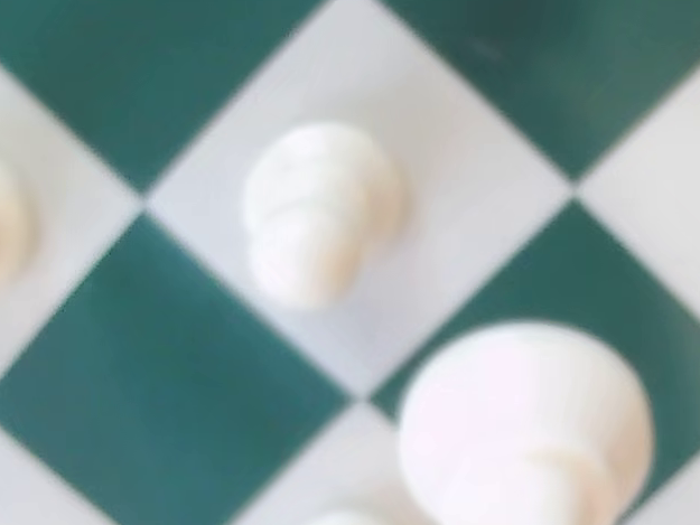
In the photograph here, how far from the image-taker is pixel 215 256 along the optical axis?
6.59 inches

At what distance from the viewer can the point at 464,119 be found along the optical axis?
0.16 metres

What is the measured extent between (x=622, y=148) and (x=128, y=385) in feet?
0.22

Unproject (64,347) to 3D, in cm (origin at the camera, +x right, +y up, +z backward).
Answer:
(-3.6, -1.0, -17.2)

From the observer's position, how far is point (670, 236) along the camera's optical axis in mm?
162

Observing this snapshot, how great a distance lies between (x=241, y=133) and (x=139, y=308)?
2.5 centimetres

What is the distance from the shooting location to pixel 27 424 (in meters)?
0.17

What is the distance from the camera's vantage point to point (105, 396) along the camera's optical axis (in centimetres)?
17.3

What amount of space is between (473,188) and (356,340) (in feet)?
0.08

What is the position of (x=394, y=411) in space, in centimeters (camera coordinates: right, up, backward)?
(0.6, -1.8, -17.1)

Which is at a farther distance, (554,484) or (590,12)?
(590,12)

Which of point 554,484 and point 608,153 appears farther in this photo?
point 608,153

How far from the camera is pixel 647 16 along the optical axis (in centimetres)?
15.6

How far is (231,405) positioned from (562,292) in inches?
1.71

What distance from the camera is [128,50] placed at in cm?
16.1

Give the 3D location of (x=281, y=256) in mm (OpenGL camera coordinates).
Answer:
(-7, 1, -136)

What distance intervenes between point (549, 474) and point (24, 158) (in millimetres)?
79

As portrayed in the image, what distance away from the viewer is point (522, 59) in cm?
15.8

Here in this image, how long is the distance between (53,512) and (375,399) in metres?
0.05

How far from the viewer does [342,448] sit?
0.17 metres
